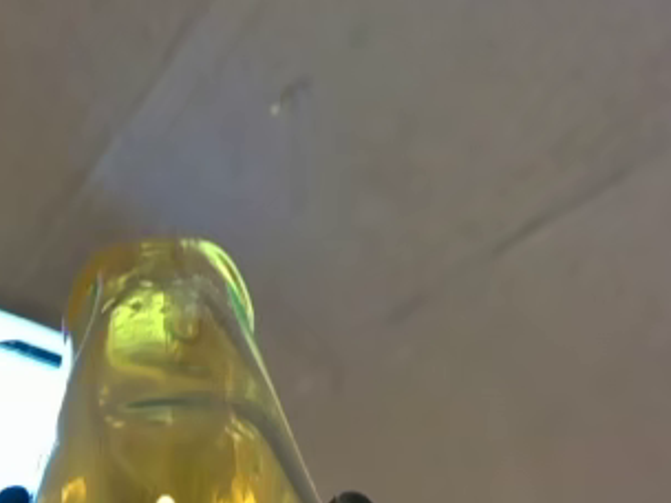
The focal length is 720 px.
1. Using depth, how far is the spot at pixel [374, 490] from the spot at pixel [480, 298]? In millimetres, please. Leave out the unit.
155
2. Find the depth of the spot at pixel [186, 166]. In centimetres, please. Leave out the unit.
29.8
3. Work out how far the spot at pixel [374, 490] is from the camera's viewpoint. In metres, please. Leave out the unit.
0.400
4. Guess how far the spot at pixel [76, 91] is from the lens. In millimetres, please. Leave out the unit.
289
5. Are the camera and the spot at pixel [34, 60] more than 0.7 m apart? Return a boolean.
False
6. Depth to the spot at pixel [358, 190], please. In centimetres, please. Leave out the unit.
28.3
